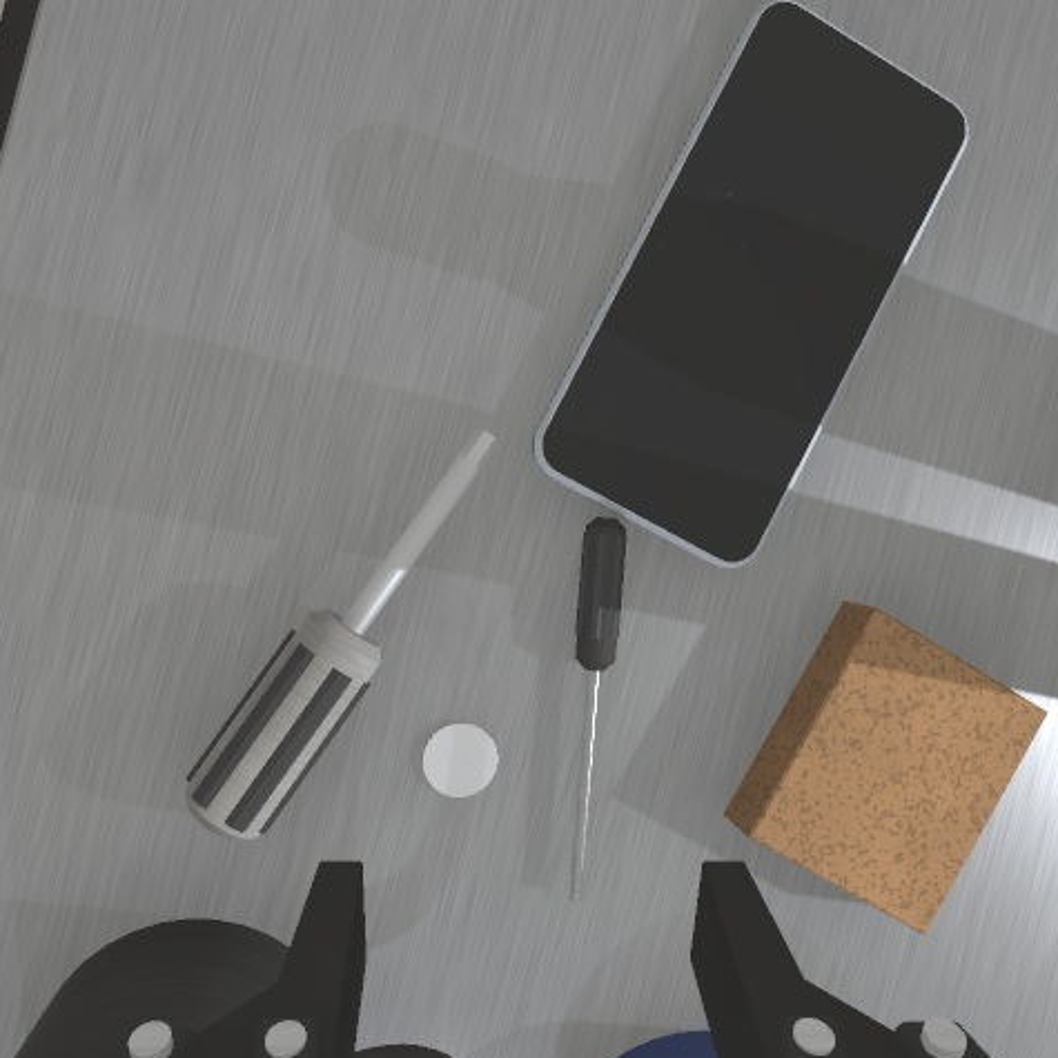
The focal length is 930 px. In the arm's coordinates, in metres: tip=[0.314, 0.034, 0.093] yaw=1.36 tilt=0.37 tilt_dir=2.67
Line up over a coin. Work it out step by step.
Coin: at (459, 760)
Going straight down, the gripper lands at: (451, 704)
Offset right in the image ≈ 0.003 m
Offset up in the image ≈ -0.017 m
Image right, in the arm's axes = (cos(yaw), sin(yaw)) = (cos(1.36), sin(1.36)) = (0.209, 0.978)
Image up, in the arm's axes = (-sin(yaw), cos(yaw)) = (-0.978, 0.209)
Move = offset right × image right + offset up × image up = 0.003 × (0.209, 0.978) + (-0.017) × (-0.978, 0.209) = (0.017, -0.001) m
New position = tip + move = (0.314, 0.034) + (0.017, -0.001) = (0.331, 0.033) m
Length of the move = √(0.017² + (-0.001)²) = 0.017 m
Lined up before moving (within 0.02 m)? 0.017 < 0.02, so yes
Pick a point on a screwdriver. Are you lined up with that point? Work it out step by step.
Screwdriver: at (310, 684)
Going straight down, the gripper lands at: (451, 704)
Offset right in the image ≈ -0.040 m
Offset up in the image ≈ 0.011 m
Image right, in the arm's axes = (cos(yaw), sin(yaw)) = (cos(1.36), sin(1.36)) = (0.209, 0.978)
Image up, in the arm's axes = (-sin(yaw), cos(yaw)) = (-0.978, 0.209)
Move = offset right × image right + offset up × image up = -0.040 × (0.209, 0.978) + 0.011 × (-0.978, 0.209) = (-0.019, -0.037) m
New position = tip + move = (0.314, 0.034) + (-0.019, -0.037) = (0.295, -0.003) m
Length of the move = √((-0.019)² + (-0.037)²) = 0.042 m
Lined up (within 0.02 m)? 0.042 ≥ 0.02, so no
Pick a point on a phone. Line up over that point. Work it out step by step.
Phone: at (751, 286)
Going straight down, the gripper lands at: (451, 704)
Offset right in the image ≈ 0.089 m
Offset up in the image ≈ 0.126 m
Image right, in the arm's axes = (cos(yaw), sin(yaw)) = (cos(1.36), sin(1.36)) = (0.209, 0.978)
Image up, in the arm's axes = (-sin(yaw), cos(yaw)) = (-0.978, 0.209)
Move = offset right × image right + offset up × image up = 0.089 × (0.209, 0.978) + 0.126 × (-0.978, 0.209) = (-0.105, 0.113) m
New position = tip + move = (0.314, 0.034) + (-0.105, 0.113) = (0.209, 0.147) m
Length of the move = √((-0.105)² + 0.113²) = 0.154 m
Lined up before moving (within 0.02 m)? 0.154 ≥ 0.02, so no
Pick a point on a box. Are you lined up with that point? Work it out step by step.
Box: at (885, 765)
Going straight down, the gripper lands at: (451, 704)
Offset right in the image ≈ 0.127 m
Offset up in the image ≈ -0.016 m
Image right, in the arm's axes = (cos(yaw), sin(yaw)) = (cos(1.36), sin(1.36)) = (0.209, 0.978)
Image up, in the arm's axes = (-sin(yaw), cos(yaw)) = (-0.978, 0.209)
Move = offset right × image right + offset up × image up = 0.127 × (0.209, 0.978) + (-0.016) × (-0.978, 0.209) = (0.042, 0.121) m
New position = tip + move = (0.314, 0.034) + (0.042, 0.121) = (0.356, 0.155) m
Length of the move = √(0.042² + 0.121²) = 0.128 m
Lined up (within 0.02 m)? 0.128 ≥ 0.02, so no
